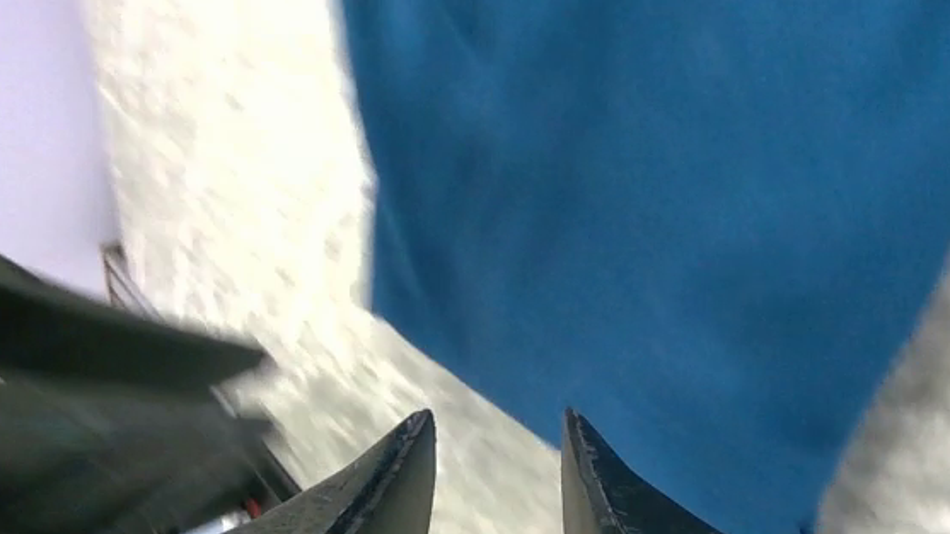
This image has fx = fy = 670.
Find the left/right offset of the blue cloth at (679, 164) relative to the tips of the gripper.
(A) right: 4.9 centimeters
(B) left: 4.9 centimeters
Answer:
A
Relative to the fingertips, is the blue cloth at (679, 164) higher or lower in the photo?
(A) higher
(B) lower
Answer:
A
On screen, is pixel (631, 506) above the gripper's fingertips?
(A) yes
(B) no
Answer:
B
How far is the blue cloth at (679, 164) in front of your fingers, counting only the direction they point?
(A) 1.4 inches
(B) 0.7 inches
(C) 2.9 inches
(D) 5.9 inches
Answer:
C
